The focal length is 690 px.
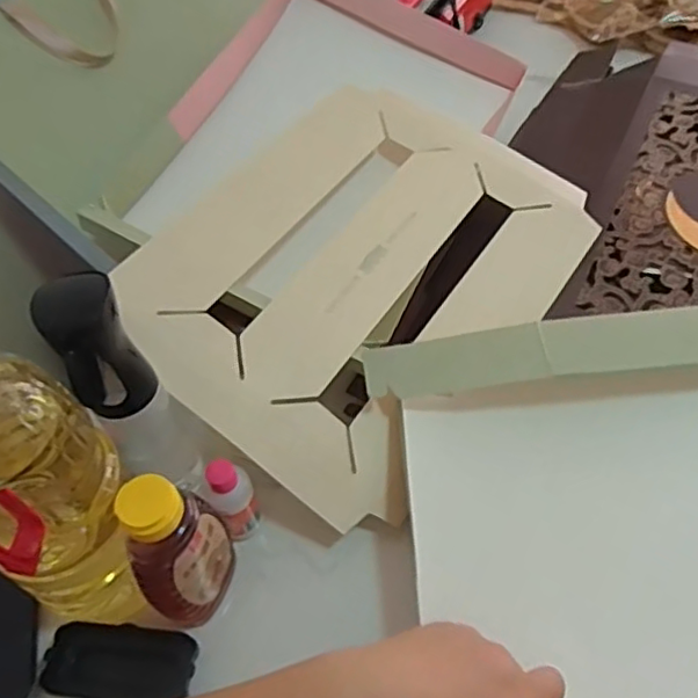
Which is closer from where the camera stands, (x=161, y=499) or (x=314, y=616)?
(x=161, y=499)

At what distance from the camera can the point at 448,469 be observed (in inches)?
22.61

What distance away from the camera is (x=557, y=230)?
68.3 centimetres

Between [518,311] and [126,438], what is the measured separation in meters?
0.367

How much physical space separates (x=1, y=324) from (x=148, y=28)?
1.197ft

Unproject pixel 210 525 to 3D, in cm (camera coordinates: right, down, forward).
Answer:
(-10.1, 12.9, 50.5)

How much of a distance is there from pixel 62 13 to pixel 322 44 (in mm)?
284

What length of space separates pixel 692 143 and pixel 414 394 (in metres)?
0.457

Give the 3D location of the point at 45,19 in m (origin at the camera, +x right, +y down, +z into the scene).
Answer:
(-0.323, -0.351, 0.739)

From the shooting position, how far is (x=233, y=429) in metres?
0.552

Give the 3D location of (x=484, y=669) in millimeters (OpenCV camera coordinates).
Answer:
(72, 172, 372)

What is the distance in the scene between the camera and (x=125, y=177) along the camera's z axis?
669 mm

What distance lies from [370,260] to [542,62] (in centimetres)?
60.2

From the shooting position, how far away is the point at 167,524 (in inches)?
17.90

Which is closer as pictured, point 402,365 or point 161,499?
point 161,499

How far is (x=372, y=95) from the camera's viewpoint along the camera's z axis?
750mm

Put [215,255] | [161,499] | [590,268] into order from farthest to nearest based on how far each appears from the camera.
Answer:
[590,268] → [215,255] → [161,499]

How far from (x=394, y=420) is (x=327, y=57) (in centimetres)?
43.5

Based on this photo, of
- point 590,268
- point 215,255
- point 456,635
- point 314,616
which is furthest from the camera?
point 590,268

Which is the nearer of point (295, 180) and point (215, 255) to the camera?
point (215, 255)

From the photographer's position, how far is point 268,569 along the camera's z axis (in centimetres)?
56.4

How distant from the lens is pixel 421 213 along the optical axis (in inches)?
26.25

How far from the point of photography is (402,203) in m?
0.670
